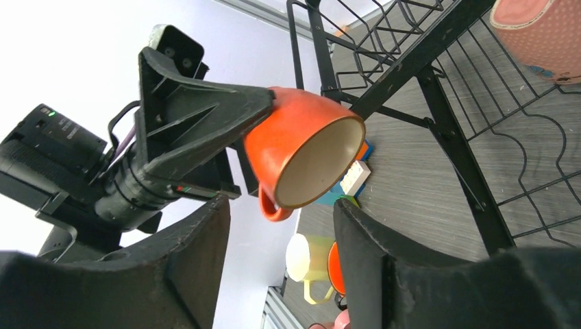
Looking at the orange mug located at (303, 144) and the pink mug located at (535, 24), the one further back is the pink mug.
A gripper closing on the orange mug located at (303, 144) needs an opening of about 2.4 inches.
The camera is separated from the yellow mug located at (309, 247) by 19.8 inches.
